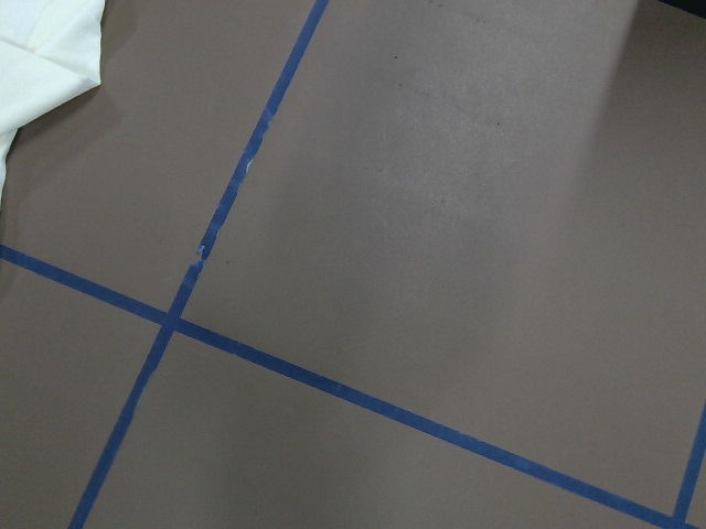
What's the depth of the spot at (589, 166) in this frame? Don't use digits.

Forty-one centimetres

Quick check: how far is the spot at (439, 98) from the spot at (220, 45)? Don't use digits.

Eighteen centimetres

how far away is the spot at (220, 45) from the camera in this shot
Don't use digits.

Forty-two centimetres

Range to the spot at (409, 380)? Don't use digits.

Thirty-eight centimetres

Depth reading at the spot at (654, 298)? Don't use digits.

Thirty-nine centimetres

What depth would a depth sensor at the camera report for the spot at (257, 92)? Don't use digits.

Forty-one centimetres

